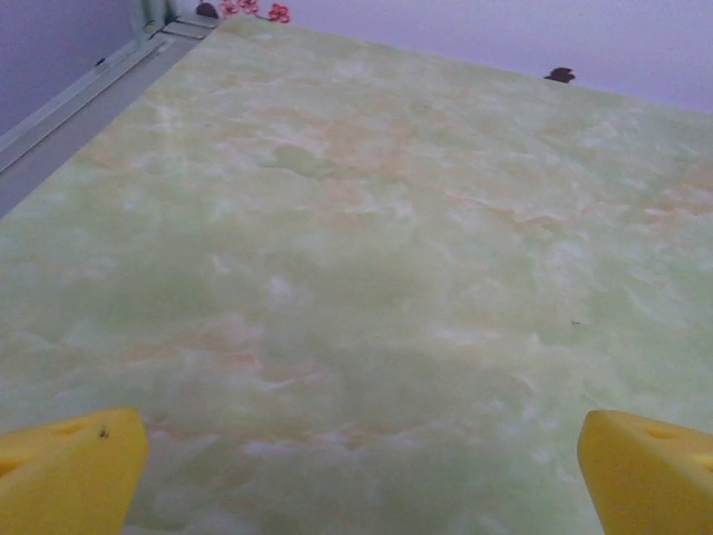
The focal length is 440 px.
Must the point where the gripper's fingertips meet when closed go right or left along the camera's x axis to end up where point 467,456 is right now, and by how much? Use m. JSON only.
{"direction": "right", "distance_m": 0.038}

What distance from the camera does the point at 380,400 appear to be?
164 mm

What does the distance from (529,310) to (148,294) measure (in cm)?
17.0

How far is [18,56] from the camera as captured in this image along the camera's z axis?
30.0cm

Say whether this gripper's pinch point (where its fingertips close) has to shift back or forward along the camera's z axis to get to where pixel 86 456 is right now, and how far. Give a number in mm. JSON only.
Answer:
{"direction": "back", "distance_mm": 20}

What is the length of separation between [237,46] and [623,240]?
321mm

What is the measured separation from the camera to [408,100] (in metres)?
0.335

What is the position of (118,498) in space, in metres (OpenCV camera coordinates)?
(-0.047, 0.046, 0.085)

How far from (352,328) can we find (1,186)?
203mm

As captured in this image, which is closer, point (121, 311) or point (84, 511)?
point (84, 511)

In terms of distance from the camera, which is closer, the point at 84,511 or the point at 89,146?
the point at 84,511

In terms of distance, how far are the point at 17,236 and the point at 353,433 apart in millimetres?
170

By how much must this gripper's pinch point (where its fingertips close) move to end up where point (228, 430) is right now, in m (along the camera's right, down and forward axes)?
(-0.045, 0.026, 0.054)

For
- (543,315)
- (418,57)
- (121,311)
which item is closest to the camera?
(121,311)

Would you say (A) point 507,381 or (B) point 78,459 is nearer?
(B) point 78,459

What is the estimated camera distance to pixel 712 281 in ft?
0.786

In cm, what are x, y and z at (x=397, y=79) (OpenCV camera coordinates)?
(3.3, -15.4, 35.8)

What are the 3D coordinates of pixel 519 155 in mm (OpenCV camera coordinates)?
(114, -78, 303)

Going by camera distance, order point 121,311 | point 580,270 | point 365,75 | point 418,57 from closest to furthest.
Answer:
point 121,311, point 580,270, point 365,75, point 418,57

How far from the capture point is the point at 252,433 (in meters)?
0.149

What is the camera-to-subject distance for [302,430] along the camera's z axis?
5.99 inches

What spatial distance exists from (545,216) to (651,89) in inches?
11.29

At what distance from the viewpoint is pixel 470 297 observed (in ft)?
0.676

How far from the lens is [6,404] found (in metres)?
0.144

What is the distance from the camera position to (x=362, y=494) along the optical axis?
0.141 metres

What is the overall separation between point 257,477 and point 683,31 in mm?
499

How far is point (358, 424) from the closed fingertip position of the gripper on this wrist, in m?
0.067
